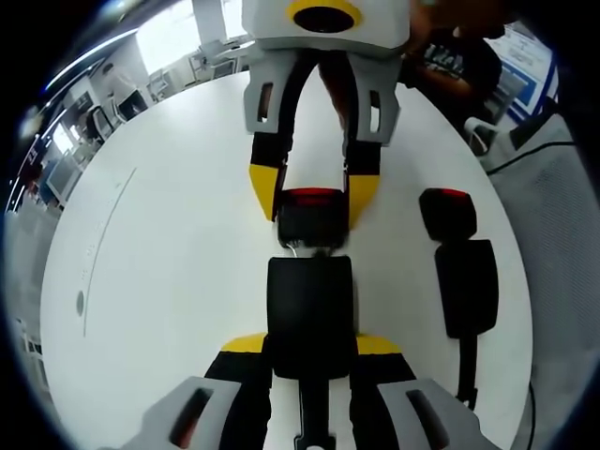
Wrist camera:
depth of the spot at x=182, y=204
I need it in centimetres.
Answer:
18.0 cm
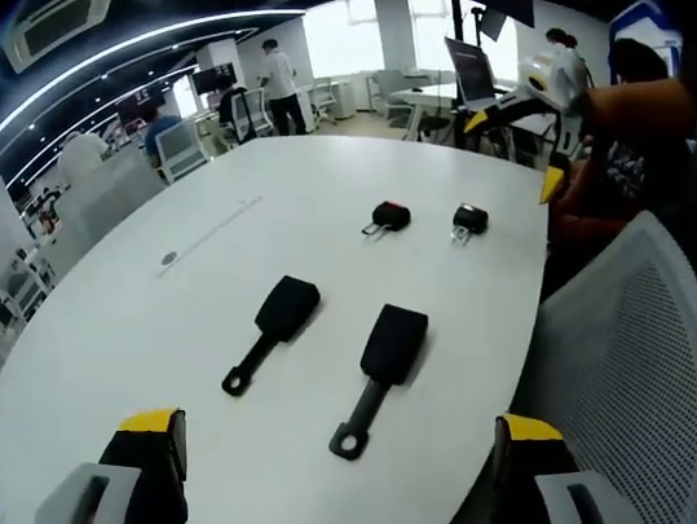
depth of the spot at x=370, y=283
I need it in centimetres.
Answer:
34.9 cm
